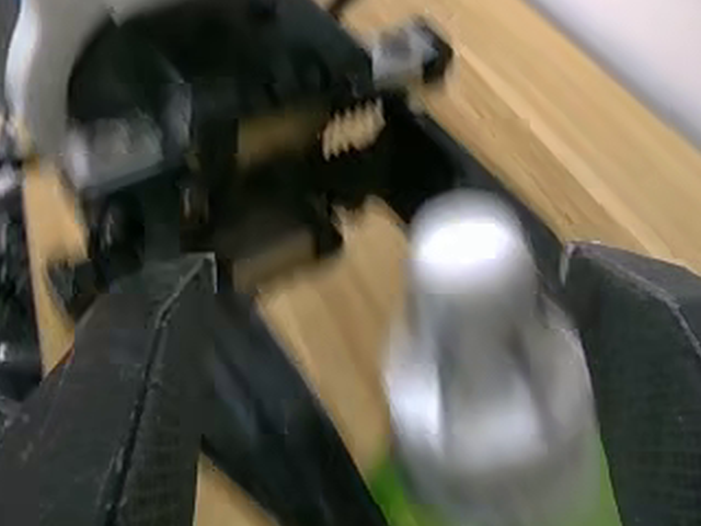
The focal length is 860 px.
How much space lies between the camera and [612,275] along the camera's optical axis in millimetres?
90

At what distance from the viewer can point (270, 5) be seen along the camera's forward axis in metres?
0.157

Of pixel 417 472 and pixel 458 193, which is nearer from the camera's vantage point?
pixel 417 472

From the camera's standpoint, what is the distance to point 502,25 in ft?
1.501

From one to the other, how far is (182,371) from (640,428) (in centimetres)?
4.3

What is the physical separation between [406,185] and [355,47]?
0.035 metres

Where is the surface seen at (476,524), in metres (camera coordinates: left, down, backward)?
(-0.016, 0.033, -0.113)

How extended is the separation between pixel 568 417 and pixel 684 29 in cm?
33.8

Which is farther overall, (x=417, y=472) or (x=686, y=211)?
(x=686, y=211)

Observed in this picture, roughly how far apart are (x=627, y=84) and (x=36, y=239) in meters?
0.312

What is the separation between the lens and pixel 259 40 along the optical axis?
150mm

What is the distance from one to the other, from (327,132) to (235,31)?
1.00 inches

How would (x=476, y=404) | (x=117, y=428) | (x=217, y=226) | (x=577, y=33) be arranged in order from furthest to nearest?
(x=577, y=33) > (x=217, y=226) > (x=476, y=404) > (x=117, y=428)

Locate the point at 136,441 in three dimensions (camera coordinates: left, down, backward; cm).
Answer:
(1.7, 1.4, -6.7)

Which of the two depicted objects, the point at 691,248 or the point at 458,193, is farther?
the point at 691,248

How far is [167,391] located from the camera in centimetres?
7.4

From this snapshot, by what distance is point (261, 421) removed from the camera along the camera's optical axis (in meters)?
0.115

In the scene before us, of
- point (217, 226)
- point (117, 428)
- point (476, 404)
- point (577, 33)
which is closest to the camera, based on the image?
point (117, 428)

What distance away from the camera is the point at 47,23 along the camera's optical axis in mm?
153

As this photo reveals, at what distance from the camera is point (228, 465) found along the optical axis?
117 mm

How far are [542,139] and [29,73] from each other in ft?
0.890

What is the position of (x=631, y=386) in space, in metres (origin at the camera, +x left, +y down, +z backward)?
(-0.027, 0.012, -0.085)

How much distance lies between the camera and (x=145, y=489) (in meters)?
0.067
